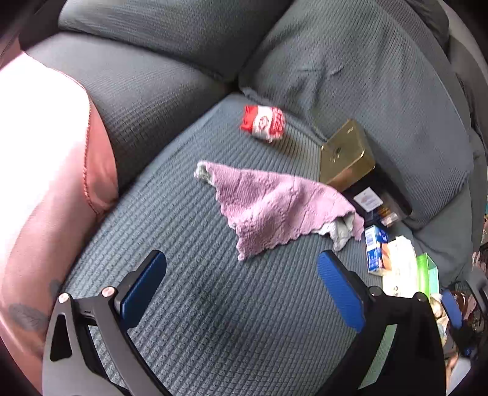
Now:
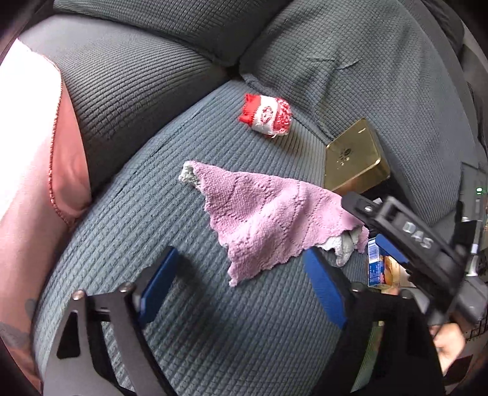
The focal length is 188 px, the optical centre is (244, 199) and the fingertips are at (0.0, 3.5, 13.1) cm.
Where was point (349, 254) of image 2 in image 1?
[346, 239]
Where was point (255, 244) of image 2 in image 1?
[258, 223]
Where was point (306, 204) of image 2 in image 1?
[301, 195]
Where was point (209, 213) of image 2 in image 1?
[219, 201]
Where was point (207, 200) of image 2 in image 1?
[218, 191]
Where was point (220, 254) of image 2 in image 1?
[230, 234]
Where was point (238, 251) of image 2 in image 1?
[244, 227]
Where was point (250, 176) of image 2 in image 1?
[252, 173]
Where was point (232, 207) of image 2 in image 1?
[238, 197]
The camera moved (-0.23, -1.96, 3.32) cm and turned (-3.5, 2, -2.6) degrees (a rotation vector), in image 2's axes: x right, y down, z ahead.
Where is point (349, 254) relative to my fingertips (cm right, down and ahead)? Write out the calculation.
Same point in image 1: (346, 239)
Lens distortion: too large to triangulate
Depth by eye ≈ 19.7 cm
Right of the camera ≈ 13.0 cm
Down from the camera ≈ 6.7 cm
From the fingertips = (right, down, depth) − fingertips = (13.0, 6.7, 19.7) − (0.0, 3.5, 13.1) = (13.0, 3.2, 6.6) cm
If I closed now, would that point be between the fingertips? no
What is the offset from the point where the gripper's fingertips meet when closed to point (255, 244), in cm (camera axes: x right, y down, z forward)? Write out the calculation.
Same point in image 1: (258, 223)
Lens distortion: small
With the camera's turn undone = (258, 223) rotated by (3.5, -2, 2.6) degrees = (251, 212)
Parallax in y = 212 − 244 = -32 px
Pixels from centre = 212 − 199 = 13 px
Depth = (focal length × move down − pixels from centre × move ahead) ÷ parallax = (188 × (-1.96) − 13 × 3.32) ÷ (-32) = (-368.48 − 43.16) ÷ (-32) = -411.64 ÷ (-32) = 12.9 cm
Right of the camera = (x − centre x) × depth ÷ focal length = (255 − 244) × 12.9 ÷ 188 = 0.8 cm
Down from the camera = (y − centre y) × depth ÷ focal length = (244 − 199) × 12.9 ÷ 188 = 3.1 cm
From the fingertips = (right, down, depth) − fingertips = (0.8, 3.1, 12.9) − (0.0, 3.5, 13.1) = (0.8, -0.4, -0.2) cm
If I closed now, would that point be between the fingertips? yes
